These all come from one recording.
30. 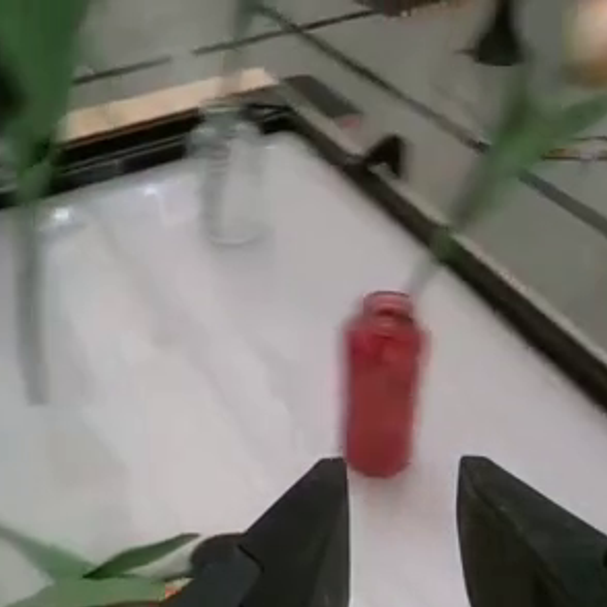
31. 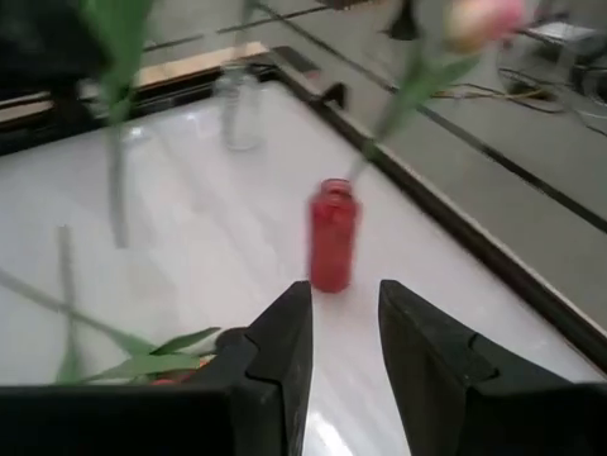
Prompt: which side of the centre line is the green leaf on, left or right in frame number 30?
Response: Left

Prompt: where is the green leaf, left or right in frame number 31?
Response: Left

